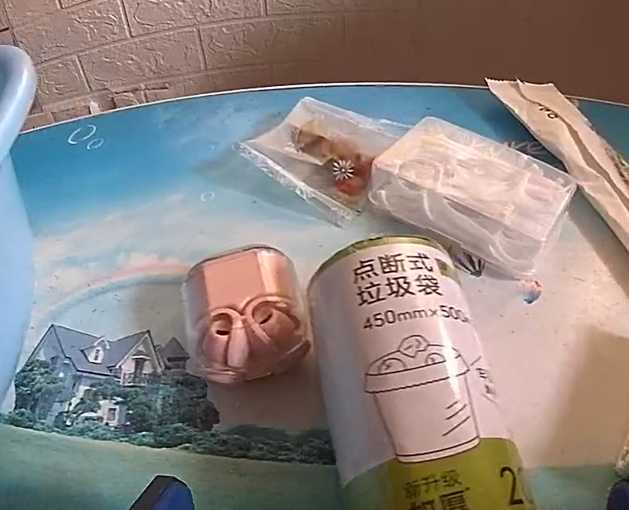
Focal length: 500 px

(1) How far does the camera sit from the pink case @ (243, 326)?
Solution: 15.4cm
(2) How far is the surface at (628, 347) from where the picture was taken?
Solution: 16.2cm
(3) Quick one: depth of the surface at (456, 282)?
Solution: 14.3cm
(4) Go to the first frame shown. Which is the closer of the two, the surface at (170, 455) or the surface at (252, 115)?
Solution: the surface at (170, 455)
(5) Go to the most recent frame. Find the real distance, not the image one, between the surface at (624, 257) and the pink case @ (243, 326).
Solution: 16.7cm
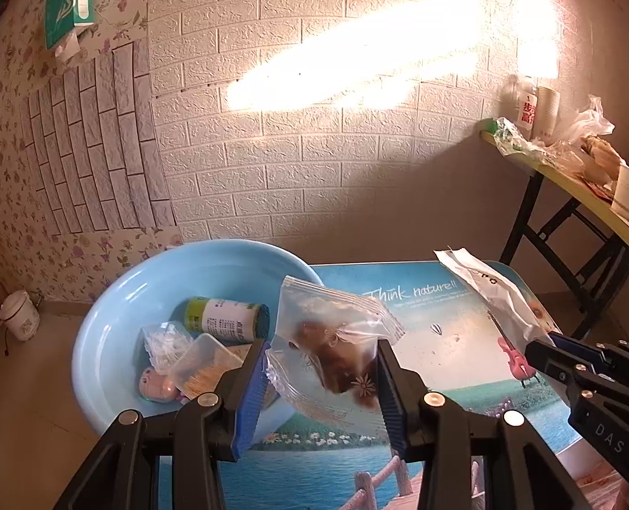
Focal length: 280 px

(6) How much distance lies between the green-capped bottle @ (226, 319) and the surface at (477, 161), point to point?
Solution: 78.4cm
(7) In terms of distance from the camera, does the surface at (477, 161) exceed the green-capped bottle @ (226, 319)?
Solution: yes
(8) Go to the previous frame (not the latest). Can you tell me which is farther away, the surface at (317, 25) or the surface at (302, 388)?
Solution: the surface at (317, 25)
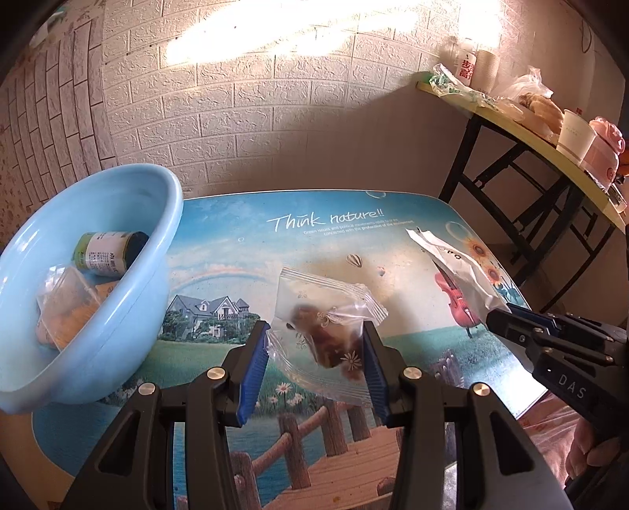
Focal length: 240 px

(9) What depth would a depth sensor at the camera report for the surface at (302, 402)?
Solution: 14.7cm
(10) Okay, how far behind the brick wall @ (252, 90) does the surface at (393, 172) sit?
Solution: 24.7cm
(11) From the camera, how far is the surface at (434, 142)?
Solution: 65.2cm
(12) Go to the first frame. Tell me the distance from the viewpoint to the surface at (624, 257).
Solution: 19.2cm
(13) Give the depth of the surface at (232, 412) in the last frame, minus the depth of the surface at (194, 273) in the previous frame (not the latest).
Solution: -25.9cm
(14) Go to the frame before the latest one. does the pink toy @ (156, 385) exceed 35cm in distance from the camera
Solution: no
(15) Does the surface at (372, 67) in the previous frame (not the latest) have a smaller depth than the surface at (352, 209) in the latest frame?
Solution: no
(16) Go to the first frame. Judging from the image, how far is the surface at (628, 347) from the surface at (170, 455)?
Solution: 17.5cm
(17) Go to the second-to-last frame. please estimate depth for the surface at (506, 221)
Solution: 79.7cm
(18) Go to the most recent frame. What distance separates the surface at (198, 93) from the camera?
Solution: 45.0cm
